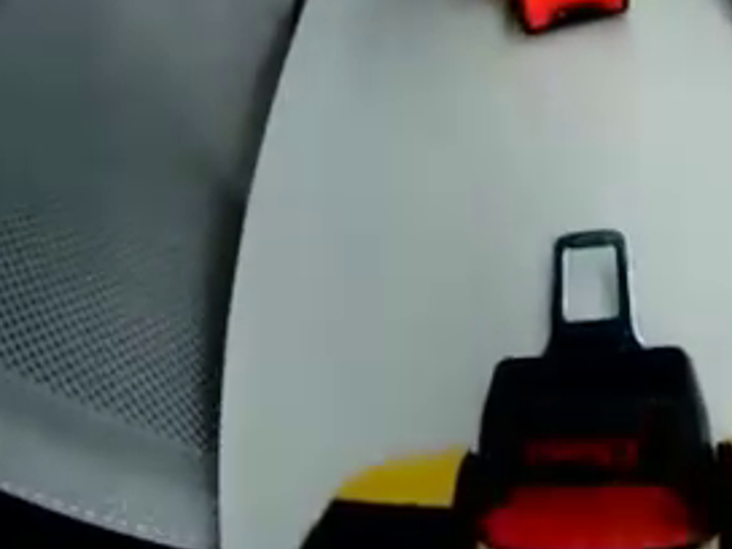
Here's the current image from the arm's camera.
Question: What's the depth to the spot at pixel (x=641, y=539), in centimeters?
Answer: 9.3

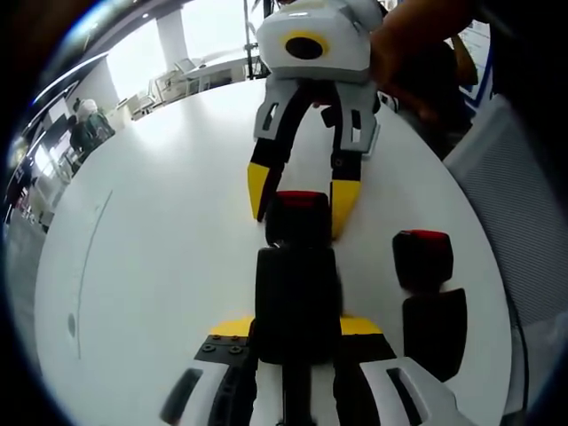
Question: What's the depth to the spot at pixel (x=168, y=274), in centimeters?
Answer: 14.6

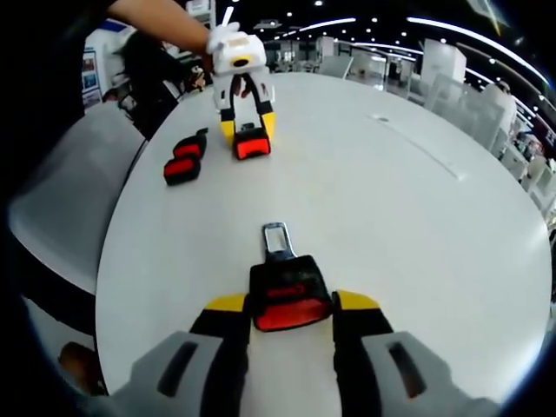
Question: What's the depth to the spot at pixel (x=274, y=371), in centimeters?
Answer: 8.9

